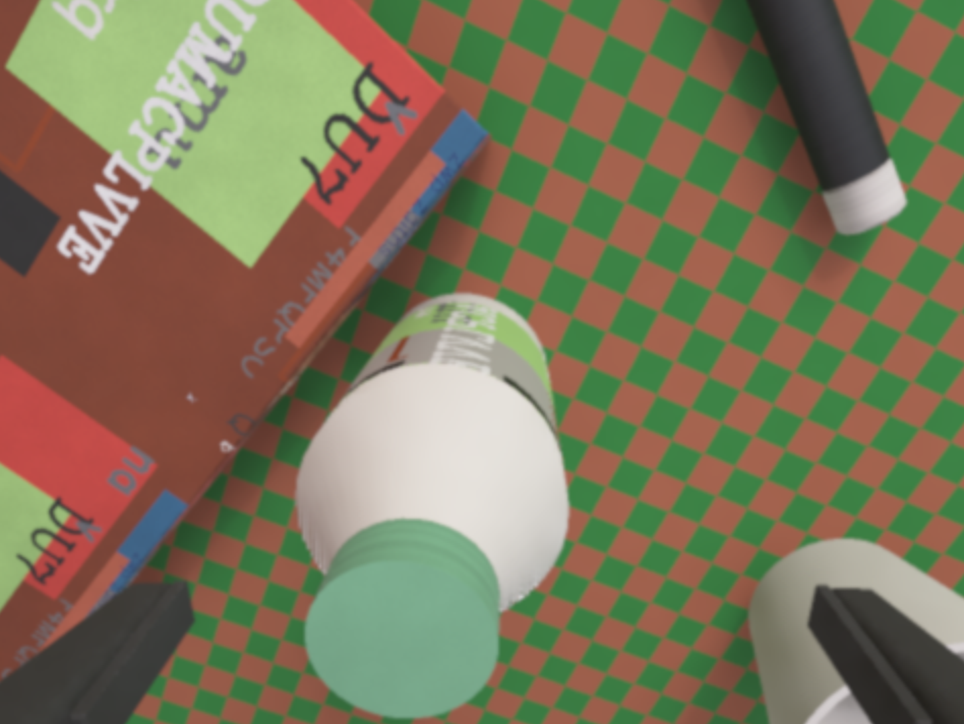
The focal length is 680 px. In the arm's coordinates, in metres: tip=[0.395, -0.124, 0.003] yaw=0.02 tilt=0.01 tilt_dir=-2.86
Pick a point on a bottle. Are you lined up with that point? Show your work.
Bottle: pixel (430, 507)
Going straight down, the gripper lands at: (503, 532)
Offset right in the image ≈ -0.013 m
Offset up in the image ≈ 0.007 m
Image right, in the arm's axes = (cos(yaw), sin(yaw)) = (cos(0.02), sin(0.02)) = (1.000, 0.020)
Image up, in the arm's axes = (-sin(yaw), cos(yaw)) = (-0.020, 1.000)
Move = offset right × image right + offset up × image up = -0.013 × (1.000, 0.020) + 0.007 × (-0.020, 1.000) = (-0.013, 0.007) m
Target = tip + move = (0.395, -0.124) + (-0.013, 0.007) = (0.382, -0.117) m
Length of the move = √((-0.013)² + 0.007²) = 0.015 m
Lined up (within 0.02 m)? 0.015 < 0.02, so yes
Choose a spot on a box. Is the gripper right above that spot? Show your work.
Box: pixel (108, 273)
Going straight down, the gripper lands at: (503, 532)
Offset right in the image ≈ -0.110 m
Offset up in the image ≈ 0.032 m
Image right, in the arm's axes = (cos(yaw), sin(yaw)) = (cos(0.02), sin(0.02)) = (1.000, 0.020)
Image up, in the arm's axes = (-sin(yaw), cos(yaw)) = (-0.020, 1.000)
Move = offset right × image right + offset up × image up = -0.110 × (1.000, 0.020) + 0.032 × (-0.020, 1.000) = (-0.111, 0.030) m
Target = tip + move = (0.395, -0.124) + (-0.111, 0.030) = (0.284, -0.094) m
Length of the move = √((-0.111)² + 0.030²) = 0.115 m
Lined up (within 0.02 m)? 0.115 ≥ 0.02, so no
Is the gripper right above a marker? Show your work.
Marker: pixel (822, 88)
Going straight down, the gripper lands at: (503, 532)
Offset right in the image ≈ 0.084 m
Offset up in the image ≈ 0.079 m
Image right, in the arm's axes = (cos(yaw), sin(yaw)) = (cos(0.02), sin(0.02)) = (1.000, 0.020)
Image up, in the arm's axes = (-sin(yaw), cos(yaw)) = (-0.020, 1.000)
Move = offset right × image right + offset up × image up = 0.084 × (1.000, 0.020) + 0.079 × (-0.020, 1.000) = (0.082, 0.081) m
Target = tip + move = (0.395, -0.124) + (0.082, 0.081) = (0.477, -0.043) m
Length of the move = √(0.082² + 0.081²) = 0.115 m
Lined up (within 0.02 m)? 0.115 ≥ 0.02, so no
